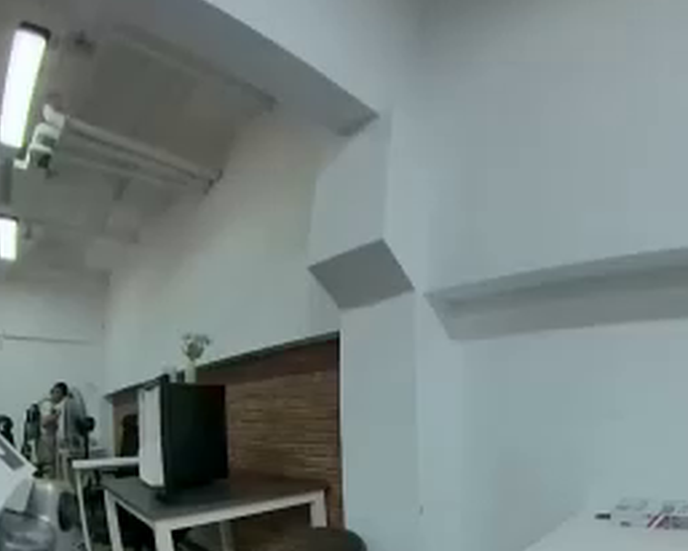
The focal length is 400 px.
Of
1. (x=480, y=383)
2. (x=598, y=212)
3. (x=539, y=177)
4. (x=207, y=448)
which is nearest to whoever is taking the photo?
(x=598, y=212)

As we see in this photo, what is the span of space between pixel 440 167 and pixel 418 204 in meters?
0.165

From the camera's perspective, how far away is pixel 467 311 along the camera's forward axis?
1.441 m

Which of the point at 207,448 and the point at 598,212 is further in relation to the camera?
the point at 207,448

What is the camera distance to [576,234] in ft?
3.392

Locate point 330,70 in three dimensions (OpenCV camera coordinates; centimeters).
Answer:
(-8.5, -71.5, 153.7)

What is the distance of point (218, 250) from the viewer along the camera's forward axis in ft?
10.013

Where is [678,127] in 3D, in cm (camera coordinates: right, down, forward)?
(83.9, -49.4, 89.7)

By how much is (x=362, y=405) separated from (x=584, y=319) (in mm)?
845

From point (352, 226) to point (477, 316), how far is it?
54.0cm

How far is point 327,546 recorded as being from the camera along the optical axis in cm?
123.7

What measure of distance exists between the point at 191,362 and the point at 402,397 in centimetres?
139.9

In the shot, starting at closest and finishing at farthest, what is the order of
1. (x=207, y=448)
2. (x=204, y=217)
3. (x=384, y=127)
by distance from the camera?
(x=384, y=127) → (x=207, y=448) → (x=204, y=217)

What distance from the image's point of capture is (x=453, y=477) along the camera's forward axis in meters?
1.263

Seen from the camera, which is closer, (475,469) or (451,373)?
(475,469)

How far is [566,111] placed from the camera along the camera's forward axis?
119.4 cm

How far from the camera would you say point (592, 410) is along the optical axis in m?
0.973

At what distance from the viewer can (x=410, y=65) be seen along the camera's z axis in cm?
182.0

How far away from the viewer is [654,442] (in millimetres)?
800

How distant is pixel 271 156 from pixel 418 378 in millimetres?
1951

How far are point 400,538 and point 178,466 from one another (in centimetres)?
108.6

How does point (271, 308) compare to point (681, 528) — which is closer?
point (681, 528)

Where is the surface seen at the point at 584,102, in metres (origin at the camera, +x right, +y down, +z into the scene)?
(0.676, -0.593, 1.151)
